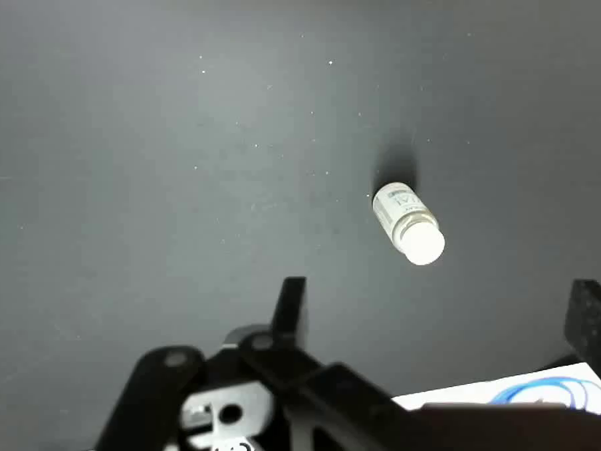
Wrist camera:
Prompt: Ignore everything else; how wide is the bottle located at (x=407, y=220)? Report lengths in millimetres. No need to be exact. Leave out the unit.
Response: 48

Prompt: Estimate how far from the lens the bottle located at (x=407, y=220) is. Report lengths in millimetres. No need to be exact. Leave out the unit.
Response: 479

